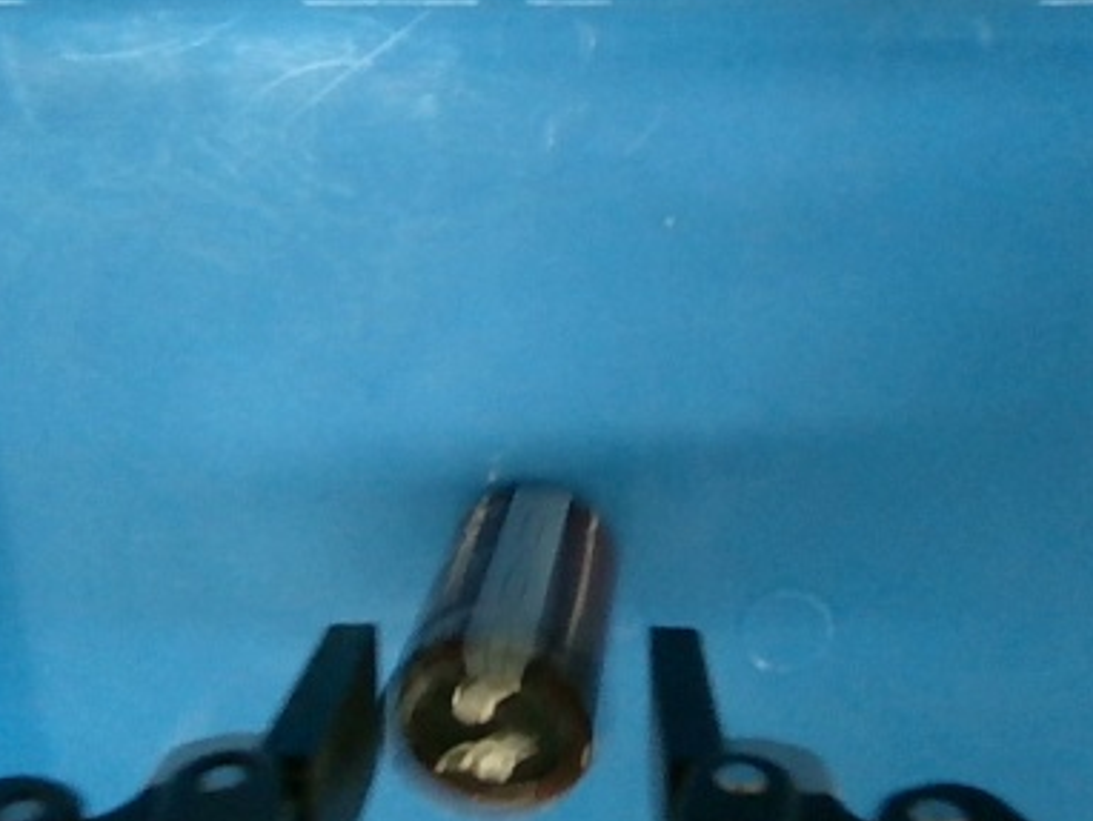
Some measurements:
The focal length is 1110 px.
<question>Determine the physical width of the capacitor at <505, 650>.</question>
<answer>approx. 2.6 centimeters</answer>
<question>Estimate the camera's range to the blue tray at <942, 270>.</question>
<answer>approx. 17.5 centimeters</answer>
